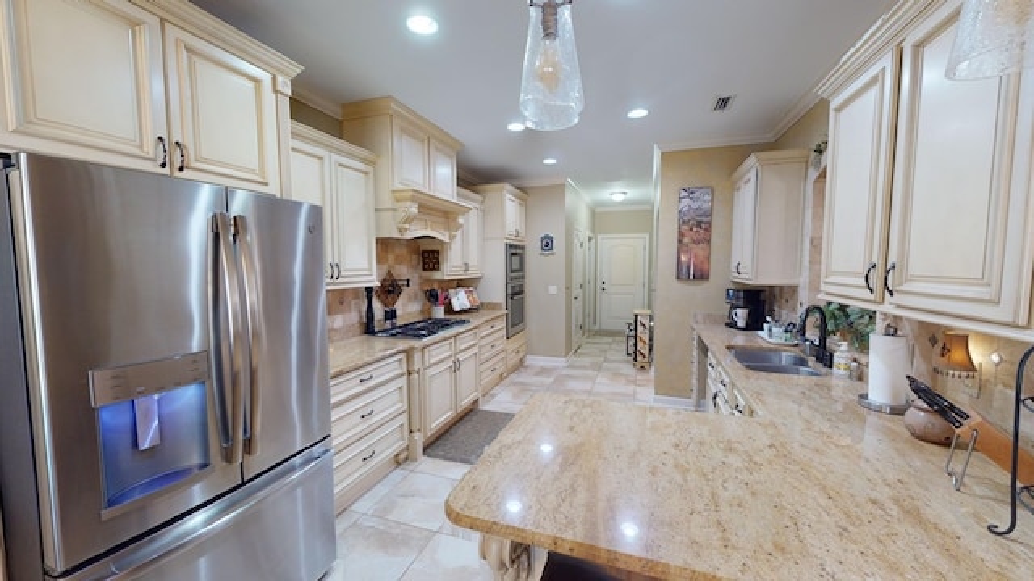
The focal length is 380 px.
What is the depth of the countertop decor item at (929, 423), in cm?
124.6
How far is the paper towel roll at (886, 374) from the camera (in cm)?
152.1
